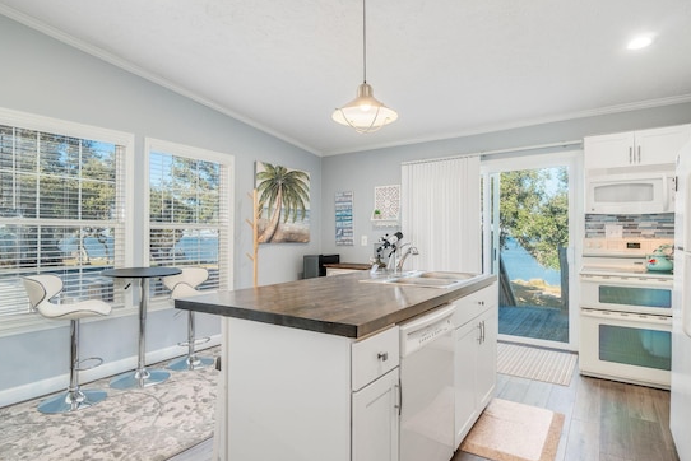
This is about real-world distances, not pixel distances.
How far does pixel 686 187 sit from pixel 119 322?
13.6ft

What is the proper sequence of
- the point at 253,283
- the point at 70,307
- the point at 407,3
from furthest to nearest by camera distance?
the point at 253,283
the point at 70,307
the point at 407,3

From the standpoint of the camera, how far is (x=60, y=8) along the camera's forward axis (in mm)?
2660

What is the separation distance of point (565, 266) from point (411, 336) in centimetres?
330

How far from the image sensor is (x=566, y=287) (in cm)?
403

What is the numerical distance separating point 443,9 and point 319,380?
2.27 m

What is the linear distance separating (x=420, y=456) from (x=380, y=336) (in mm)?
668

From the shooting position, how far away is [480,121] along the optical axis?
13.9 ft

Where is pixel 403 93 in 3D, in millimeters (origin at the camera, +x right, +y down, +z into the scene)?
(571, -1341, 3560)

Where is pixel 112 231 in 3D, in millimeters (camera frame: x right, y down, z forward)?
(-2100, 5, 3387)

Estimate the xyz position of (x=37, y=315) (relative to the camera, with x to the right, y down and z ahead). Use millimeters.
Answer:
(-2357, 649, 2896)

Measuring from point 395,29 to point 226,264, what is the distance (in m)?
3.07

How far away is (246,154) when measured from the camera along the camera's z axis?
180 inches

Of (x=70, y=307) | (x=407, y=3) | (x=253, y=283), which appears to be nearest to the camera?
(x=407, y=3)

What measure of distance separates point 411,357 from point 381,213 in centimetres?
372

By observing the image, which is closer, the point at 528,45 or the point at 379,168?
the point at 528,45

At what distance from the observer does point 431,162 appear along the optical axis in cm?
471

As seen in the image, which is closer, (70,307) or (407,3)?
(407,3)

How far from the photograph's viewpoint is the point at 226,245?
4.31 m

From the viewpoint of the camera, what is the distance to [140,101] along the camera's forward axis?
11.6 feet

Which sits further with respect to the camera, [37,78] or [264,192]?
[264,192]

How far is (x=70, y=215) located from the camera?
3115 millimetres

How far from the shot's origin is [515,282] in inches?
172
